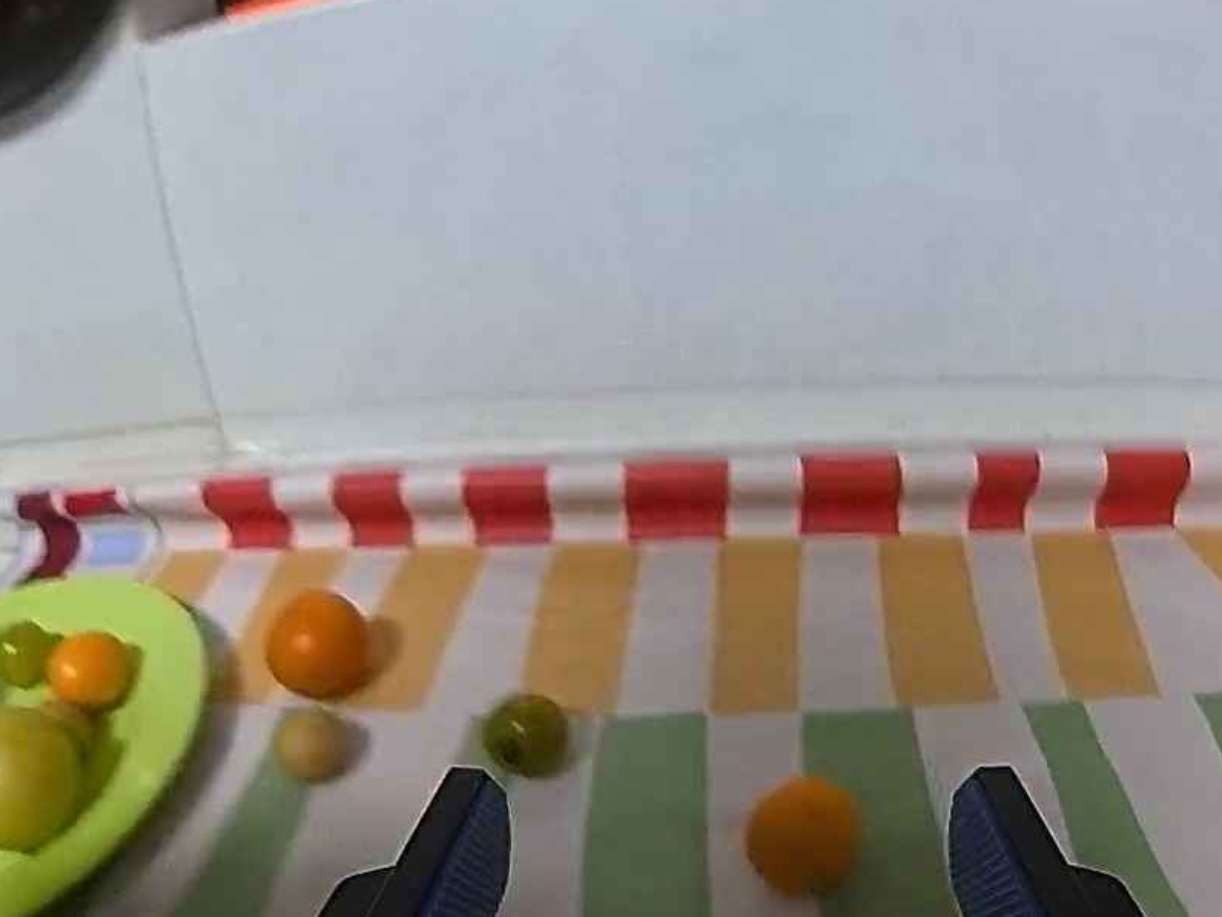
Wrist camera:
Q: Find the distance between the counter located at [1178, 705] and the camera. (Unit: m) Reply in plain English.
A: Measured from the camera, the counter located at [1178, 705] is 0.313 m away.
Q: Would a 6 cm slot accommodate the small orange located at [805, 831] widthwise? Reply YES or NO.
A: YES
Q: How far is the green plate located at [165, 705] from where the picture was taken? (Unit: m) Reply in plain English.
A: The distance from the camera to the green plate located at [165, 705] is 0.307 m.
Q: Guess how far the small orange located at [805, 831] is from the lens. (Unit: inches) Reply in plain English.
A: In camera coordinates, the small orange located at [805, 831] has a depth of 9.9 in.
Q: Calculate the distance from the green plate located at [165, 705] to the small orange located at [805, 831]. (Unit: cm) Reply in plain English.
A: Measured in 3D, the distance from the green plate located at [165, 705] to the small orange located at [805, 831] is 24.1 cm.
